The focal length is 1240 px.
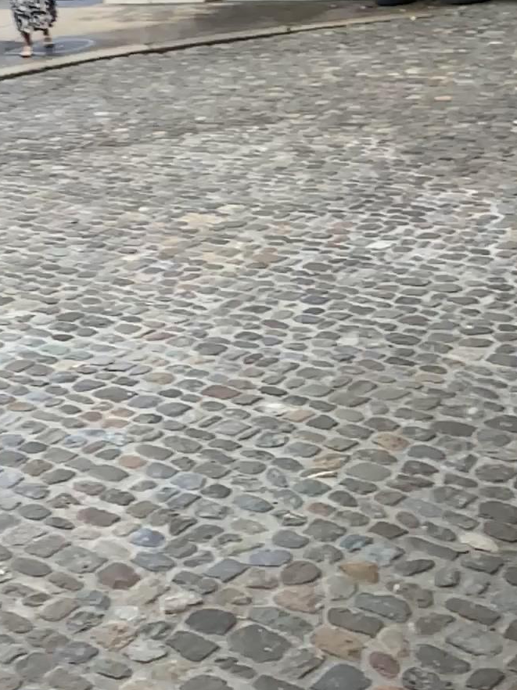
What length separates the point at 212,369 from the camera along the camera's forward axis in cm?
406

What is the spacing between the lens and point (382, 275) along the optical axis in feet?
15.7

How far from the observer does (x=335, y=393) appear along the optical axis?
3779mm

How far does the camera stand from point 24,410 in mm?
3902

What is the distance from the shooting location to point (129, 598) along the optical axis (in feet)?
9.23

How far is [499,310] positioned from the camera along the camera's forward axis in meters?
4.31

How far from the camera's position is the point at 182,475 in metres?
3.37
